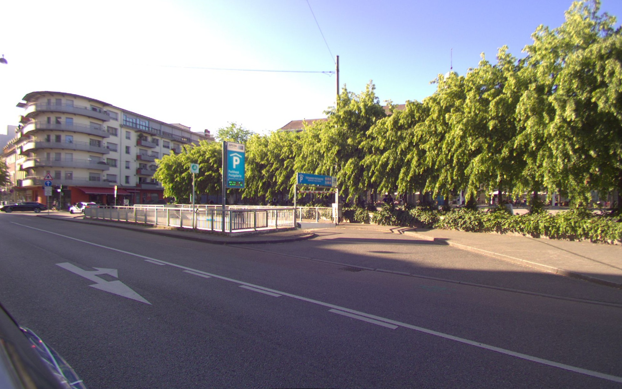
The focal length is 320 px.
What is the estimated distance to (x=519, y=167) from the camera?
12.4 meters

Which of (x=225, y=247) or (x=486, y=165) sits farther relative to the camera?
(x=486, y=165)

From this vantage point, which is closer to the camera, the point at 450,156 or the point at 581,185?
the point at 581,185

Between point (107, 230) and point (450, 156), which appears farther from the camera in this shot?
point (107, 230)

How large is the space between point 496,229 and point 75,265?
14.5m

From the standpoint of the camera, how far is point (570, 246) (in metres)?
10.1

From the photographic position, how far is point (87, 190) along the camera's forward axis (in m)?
53.6

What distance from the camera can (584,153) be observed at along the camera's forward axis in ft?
34.7

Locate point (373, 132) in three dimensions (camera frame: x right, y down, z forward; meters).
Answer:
(3.79, -3.33, 18.12)

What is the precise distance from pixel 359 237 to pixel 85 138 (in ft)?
187

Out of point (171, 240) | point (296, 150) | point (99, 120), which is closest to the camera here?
point (171, 240)

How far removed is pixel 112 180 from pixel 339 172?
53792 millimetres

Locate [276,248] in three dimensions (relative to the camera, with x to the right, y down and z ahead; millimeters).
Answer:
(-1033, 1837, 11071)

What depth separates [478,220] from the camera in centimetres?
1396

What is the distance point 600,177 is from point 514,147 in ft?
9.25

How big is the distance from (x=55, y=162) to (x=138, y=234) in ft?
154

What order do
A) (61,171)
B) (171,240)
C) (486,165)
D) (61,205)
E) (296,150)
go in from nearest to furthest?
(486,165) → (171,240) → (296,150) → (61,205) → (61,171)

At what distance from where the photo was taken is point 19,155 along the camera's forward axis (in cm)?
5702

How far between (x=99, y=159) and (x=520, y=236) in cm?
6321

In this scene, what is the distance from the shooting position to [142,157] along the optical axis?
64.2 meters

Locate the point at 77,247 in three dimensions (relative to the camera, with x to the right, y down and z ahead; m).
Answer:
(-7.53, 1.72, 10.65)

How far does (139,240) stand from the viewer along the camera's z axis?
1331 cm

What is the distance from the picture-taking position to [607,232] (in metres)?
10.5
